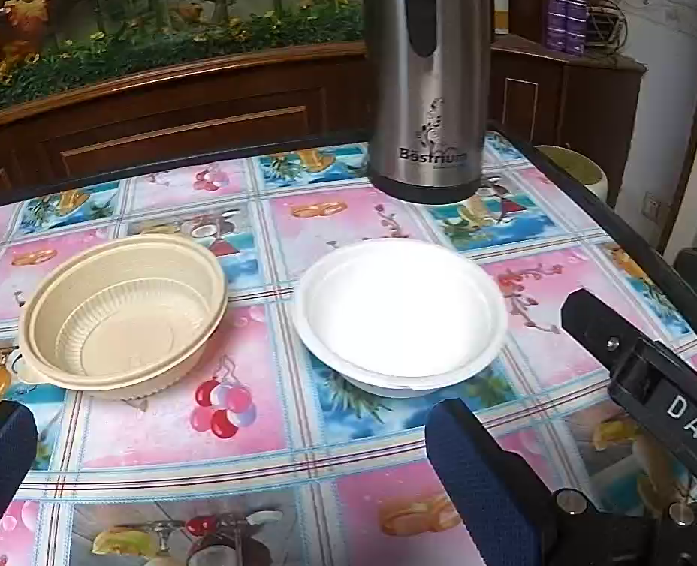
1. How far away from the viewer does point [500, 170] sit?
20.0 in
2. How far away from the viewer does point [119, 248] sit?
12.6 in
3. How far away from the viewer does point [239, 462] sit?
9.3 in
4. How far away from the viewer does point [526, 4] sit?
48.5 in
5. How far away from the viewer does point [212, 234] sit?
16.1 in
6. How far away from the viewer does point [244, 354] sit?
11.8 in
